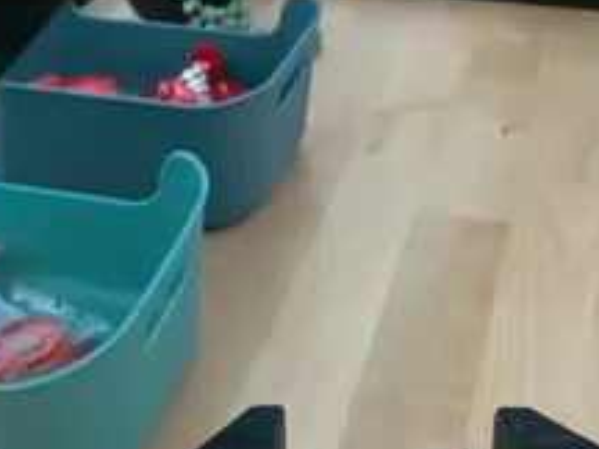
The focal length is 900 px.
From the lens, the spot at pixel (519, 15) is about 0.664 m away.
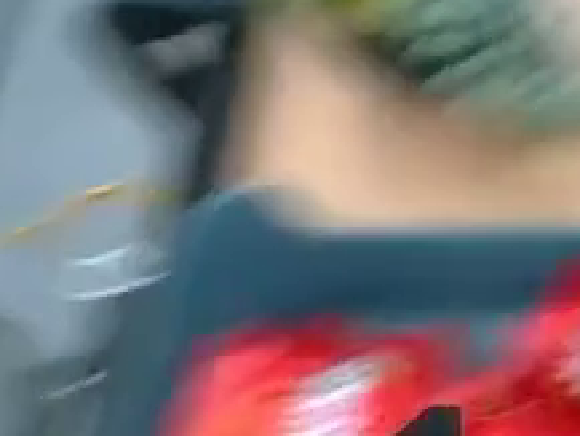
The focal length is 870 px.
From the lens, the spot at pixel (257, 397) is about 0.271 m away.
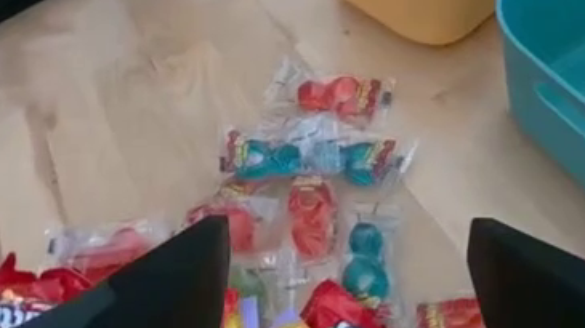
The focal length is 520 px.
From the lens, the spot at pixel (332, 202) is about 0.292 m away.
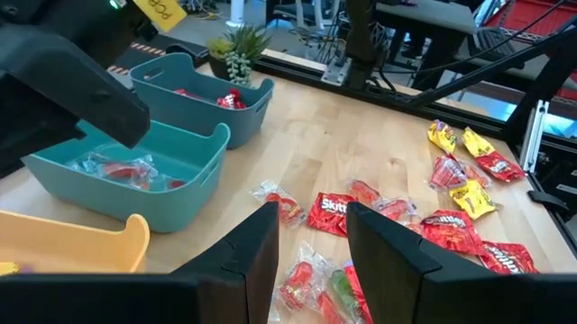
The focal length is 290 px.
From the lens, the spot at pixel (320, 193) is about 0.403 m away.
